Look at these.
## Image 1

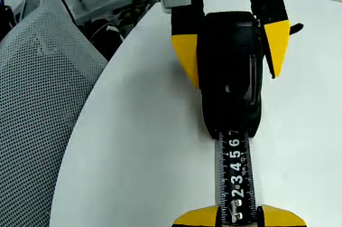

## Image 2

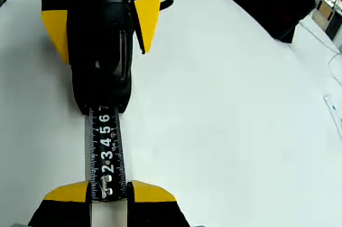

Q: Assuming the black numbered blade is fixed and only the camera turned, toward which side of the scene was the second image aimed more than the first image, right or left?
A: right
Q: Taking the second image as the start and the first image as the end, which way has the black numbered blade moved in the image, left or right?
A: right
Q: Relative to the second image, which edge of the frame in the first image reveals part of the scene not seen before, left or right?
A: left
